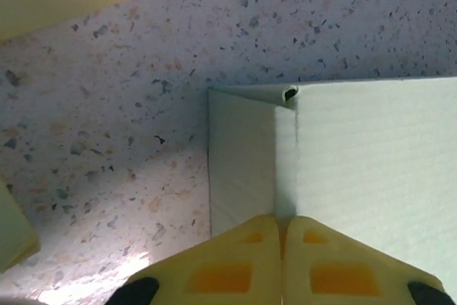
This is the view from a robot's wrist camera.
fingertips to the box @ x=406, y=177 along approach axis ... 1.0 inches
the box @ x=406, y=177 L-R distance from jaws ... right: 1.5 inches
